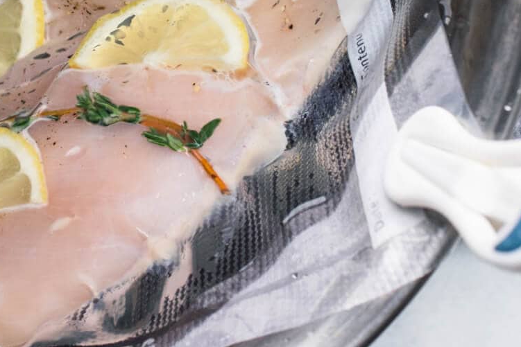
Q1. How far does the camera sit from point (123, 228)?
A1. Roughly 13.0 inches from the viewpoint.

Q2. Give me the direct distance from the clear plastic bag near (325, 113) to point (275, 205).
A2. About 1.2 inches.

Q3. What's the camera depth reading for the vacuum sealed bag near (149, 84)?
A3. Looks like 13.3 inches.

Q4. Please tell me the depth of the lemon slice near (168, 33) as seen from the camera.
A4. Estimated at 13.4 inches.

